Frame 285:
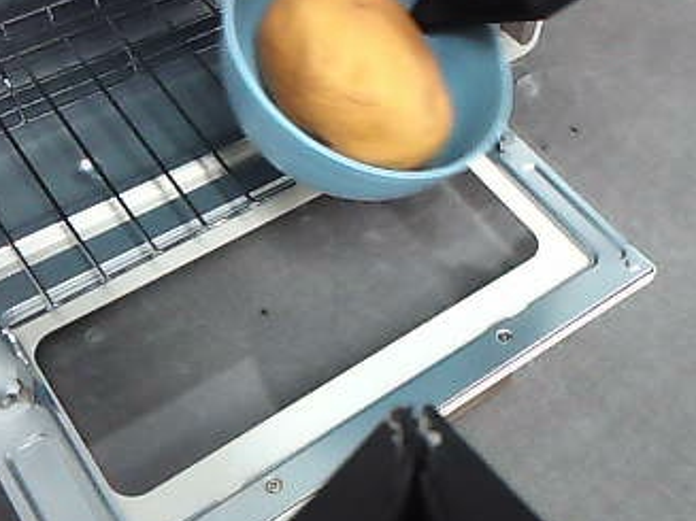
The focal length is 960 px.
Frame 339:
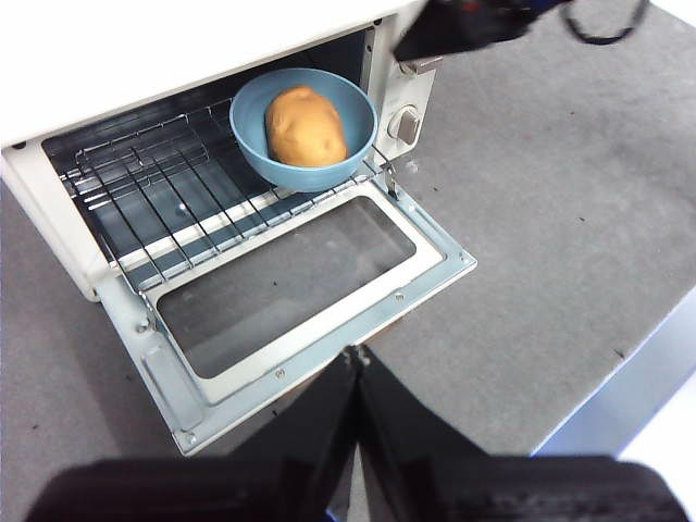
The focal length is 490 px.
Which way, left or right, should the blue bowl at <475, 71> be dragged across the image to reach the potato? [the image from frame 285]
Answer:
Left.
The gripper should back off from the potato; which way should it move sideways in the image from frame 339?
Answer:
Right.
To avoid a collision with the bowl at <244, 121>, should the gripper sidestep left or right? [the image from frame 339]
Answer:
Right.
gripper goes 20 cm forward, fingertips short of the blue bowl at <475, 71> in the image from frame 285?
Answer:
Yes.
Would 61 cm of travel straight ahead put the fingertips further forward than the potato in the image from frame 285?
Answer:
Yes.
